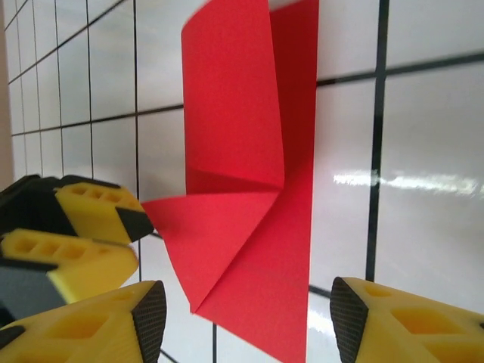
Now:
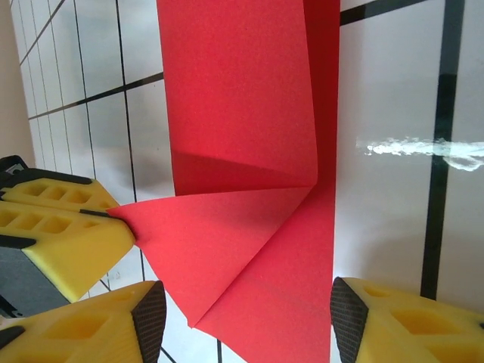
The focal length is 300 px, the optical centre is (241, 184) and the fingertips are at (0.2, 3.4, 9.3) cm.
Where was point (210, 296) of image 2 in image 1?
[208, 283]
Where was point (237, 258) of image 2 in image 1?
[230, 248]
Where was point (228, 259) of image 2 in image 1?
[223, 249]
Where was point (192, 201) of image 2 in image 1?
[198, 199]
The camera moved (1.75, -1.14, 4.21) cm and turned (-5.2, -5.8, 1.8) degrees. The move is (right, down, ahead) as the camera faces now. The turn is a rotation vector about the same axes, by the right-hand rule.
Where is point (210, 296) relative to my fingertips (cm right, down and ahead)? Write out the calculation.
Match in image 1: (208, 283)
Lens distortion: small
Without the rotation = (208, 283) rotated by (5.2, 5.8, -1.8) degrees = (242, 254)
Disparity in y = 254 − 296 = -42 px
Pixels from centre = 254 − 184 = 70 px
Depth = (focal length × move down − pixels from centre × move ahead) ÷ disparity = (300 × (-1.14) − 70 × 4.21) ÷ (-42) = (-342 − 294.7) ÷ (-42) = -636.7 ÷ (-42) = 15.2 cm
Right of the camera = (x − centre x) × depth ÷ focal length = (210 − 241) × 15.2 ÷ 300 = -1.6 cm
Down from the camera = (y − centre y) × depth ÷ focal length = (296 − 184) × 15.2 ÷ 300 = 5.7 cm
From the fingertips = (right, down, depth) − fingertips = (-1.6, 5.7, 15.2) − (0.2, 3.4, 9.3) = (-1.8, 2.3, 5.9) cm
Between the fingers? no
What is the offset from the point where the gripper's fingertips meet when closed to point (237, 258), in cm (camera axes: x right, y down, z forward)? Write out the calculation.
Match in image 1: (230, 248)
Lens distortion: small
Without the rotation = (230, 248) rotated by (5.2, 5.8, -1.8) degrees = (262, 220)
Disparity in y = 220 − 258 = -38 px
Pixels from centre = 220 − 184 = 36 px
Depth = (focal length × move down − pixels from centre × move ahead) ÷ disparity = (300 × (-1.14) − 36 × 4.21) ÷ (-38) = (-342 − 151.56) ÷ (-38) = -493.56 ÷ (-38) = 13.0 cm
Right of the camera = (x − centre x) × depth ÷ focal length = (237 − 241) × 13.0 ÷ 300 = -0.2 cm
Down from the camera = (y − centre y) × depth ÷ focal length = (258 − 184) × 13.0 ÷ 300 = 3.2 cm
From the fingertips = (right, down, depth) − fingertips = (-0.2, 3.2, 13.0) − (0.2, 3.4, 9.3) = (-0.4, -0.2, 3.7) cm
Between the fingers? no
